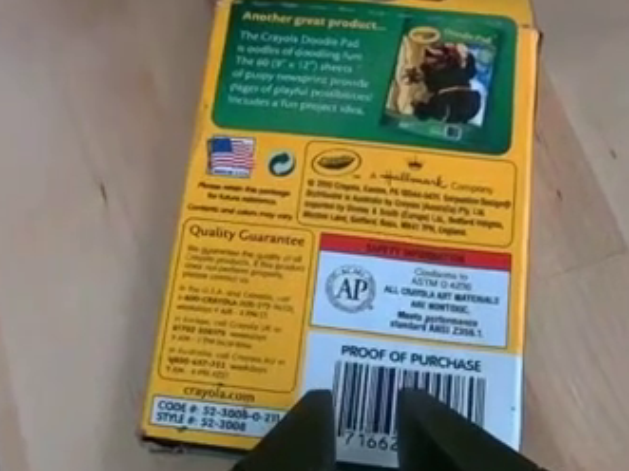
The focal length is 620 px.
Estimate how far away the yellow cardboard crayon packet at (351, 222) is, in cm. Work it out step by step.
Physical span ≈ 7.2 cm
Endpoints: (181, 215), (526, 231)
Span in the image = √((526 - 181)² + (231 - 215)²) = 345 px
Depth = focal length · physical span / span in the image = 620 · 7.2 / 345 = 12.9 cm
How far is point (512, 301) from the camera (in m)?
0.12
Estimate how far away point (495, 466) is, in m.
0.08
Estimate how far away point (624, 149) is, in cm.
13.8
